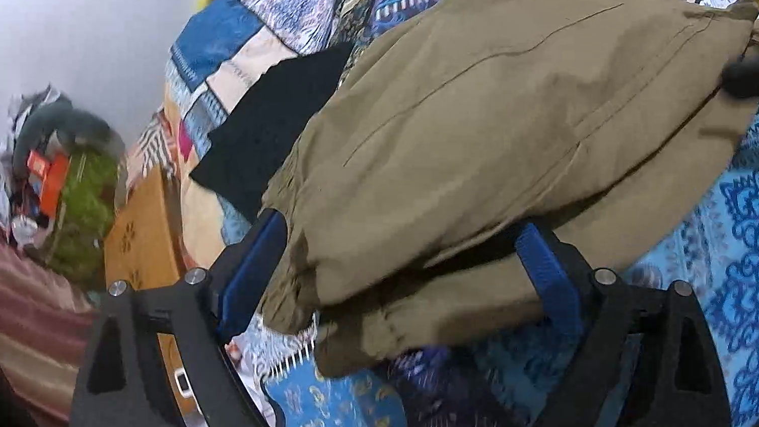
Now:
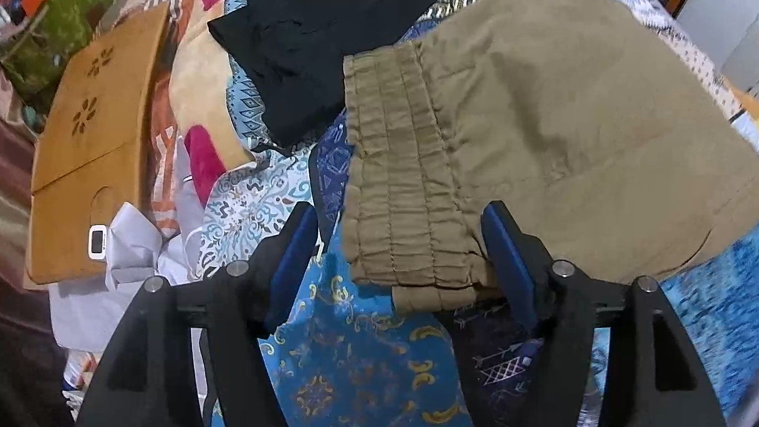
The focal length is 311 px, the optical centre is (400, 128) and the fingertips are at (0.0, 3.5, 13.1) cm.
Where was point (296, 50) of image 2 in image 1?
[260, 169]
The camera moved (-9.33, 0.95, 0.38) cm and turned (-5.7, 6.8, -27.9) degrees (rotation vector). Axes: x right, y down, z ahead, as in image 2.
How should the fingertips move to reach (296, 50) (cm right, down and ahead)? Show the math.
In image 1: (260, 169)
Lens distortion: too large to triangulate
Depth: about 33.6 cm
Right of the camera: about -12.0 cm
Down from the camera: about -9.1 cm
From the fingertips = (right, down, depth) - fingertips = (-12.0, -9.1, 33.6) - (0.0, 3.5, 13.1) = (-12.0, -12.6, 20.5) cm
Is that point where the fingertips would close? no
